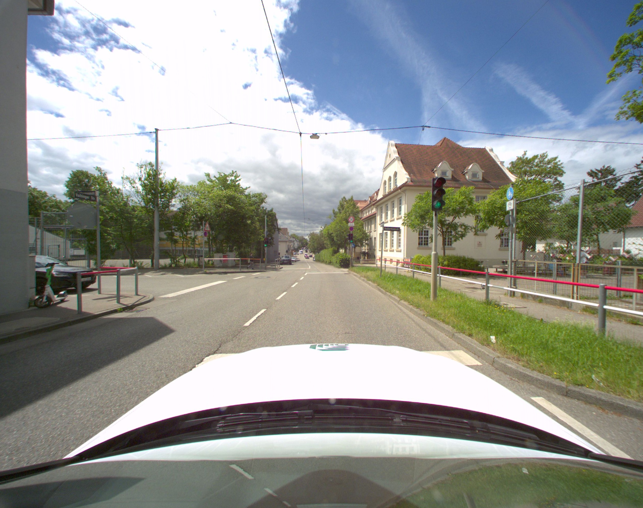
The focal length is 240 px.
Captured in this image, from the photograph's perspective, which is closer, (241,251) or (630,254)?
(630,254)

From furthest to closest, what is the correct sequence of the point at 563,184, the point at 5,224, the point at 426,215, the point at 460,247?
1. the point at 563,184
2. the point at 460,247
3. the point at 426,215
4. the point at 5,224

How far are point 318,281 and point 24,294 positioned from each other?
1006 centimetres

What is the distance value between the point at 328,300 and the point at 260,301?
7.23 ft

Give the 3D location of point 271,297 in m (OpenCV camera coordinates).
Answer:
(-1.95, 1.58, 8.56)

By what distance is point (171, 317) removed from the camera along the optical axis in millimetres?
6018

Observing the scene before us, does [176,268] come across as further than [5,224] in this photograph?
Yes

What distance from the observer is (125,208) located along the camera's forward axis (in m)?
18.8

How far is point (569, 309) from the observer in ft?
20.1

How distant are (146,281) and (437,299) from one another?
14934 mm

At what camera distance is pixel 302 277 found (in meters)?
15.3

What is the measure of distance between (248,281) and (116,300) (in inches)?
254

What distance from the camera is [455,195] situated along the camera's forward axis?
49.7 ft

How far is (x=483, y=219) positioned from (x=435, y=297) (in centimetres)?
1484

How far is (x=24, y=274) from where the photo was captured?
20.0 feet

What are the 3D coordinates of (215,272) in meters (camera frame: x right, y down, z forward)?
(-8.05, 1.43, 17.59)

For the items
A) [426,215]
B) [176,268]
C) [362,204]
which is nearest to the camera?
[426,215]

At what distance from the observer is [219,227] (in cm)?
2406

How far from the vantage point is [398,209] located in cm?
3039

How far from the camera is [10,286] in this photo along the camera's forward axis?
5.85 metres

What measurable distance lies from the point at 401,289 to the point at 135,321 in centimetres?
764

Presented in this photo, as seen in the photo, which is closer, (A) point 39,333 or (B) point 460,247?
(A) point 39,333

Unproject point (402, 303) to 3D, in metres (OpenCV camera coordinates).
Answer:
(2.17, 1.43, 6.83)
